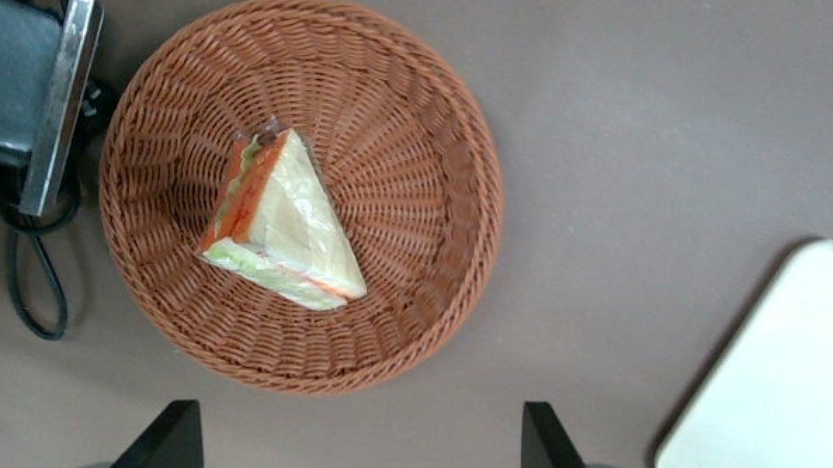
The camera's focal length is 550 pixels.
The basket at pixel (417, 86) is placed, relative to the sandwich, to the right in this shot.
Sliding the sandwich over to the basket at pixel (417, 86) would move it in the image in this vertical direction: up.
